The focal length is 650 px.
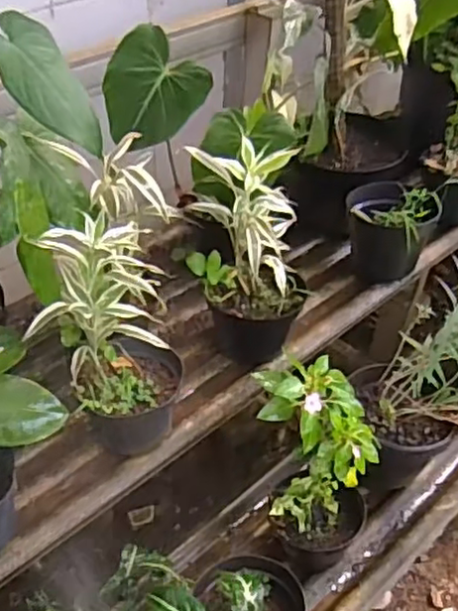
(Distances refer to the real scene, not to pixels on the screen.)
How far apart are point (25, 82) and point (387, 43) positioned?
35.74 inches

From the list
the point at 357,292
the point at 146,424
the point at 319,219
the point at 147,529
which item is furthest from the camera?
the point at 147,529

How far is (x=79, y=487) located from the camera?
3.184 feet

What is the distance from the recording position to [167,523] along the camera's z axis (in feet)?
5.933

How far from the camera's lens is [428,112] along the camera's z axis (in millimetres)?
1631

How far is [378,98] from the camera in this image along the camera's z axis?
244.7cm

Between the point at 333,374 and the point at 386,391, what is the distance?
1.008ft

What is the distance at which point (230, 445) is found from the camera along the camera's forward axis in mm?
1993

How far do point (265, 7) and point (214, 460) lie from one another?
121.8 cm

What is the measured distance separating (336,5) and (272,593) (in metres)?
1.120

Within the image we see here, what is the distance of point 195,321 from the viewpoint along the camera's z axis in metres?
1.306

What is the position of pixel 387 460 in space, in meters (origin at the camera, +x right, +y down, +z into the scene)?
(0.330, 0.333, 1.327)

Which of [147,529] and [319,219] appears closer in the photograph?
[319,219]

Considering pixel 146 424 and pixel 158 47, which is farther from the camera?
pixel 158 47

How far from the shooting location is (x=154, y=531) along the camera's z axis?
5.817ft

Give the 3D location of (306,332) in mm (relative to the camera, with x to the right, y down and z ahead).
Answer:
(151, 64, 1278)

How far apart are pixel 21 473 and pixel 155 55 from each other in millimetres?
711

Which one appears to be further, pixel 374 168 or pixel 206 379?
pixel 374 168

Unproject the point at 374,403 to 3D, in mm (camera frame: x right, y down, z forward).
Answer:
(302, 213, 1344)

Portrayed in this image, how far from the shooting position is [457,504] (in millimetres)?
1309

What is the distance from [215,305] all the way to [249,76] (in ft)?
2.262

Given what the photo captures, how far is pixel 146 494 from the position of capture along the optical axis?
191.8 cm

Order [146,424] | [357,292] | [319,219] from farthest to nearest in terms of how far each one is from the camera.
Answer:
[319,219]
[357,292]
[146,424]
